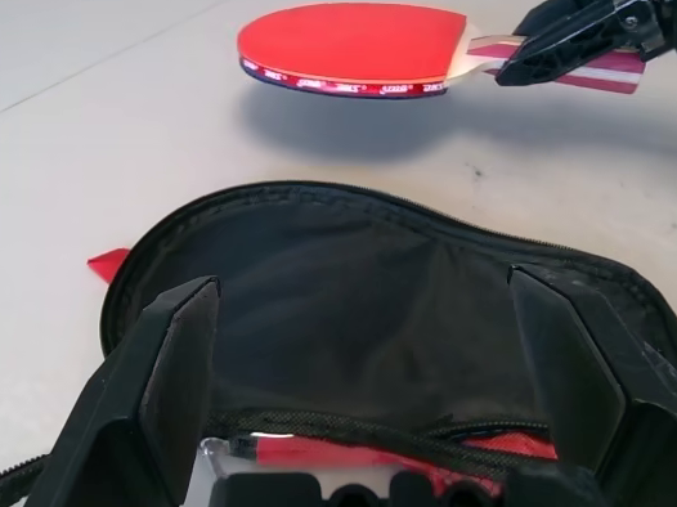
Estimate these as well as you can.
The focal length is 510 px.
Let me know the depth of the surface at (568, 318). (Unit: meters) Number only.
0.092

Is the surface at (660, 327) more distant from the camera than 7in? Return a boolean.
True

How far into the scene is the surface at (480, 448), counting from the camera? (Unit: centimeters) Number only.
18.8

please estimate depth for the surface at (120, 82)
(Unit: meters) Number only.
0.399

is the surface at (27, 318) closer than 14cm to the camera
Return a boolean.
False

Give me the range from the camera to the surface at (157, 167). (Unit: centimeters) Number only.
32.3

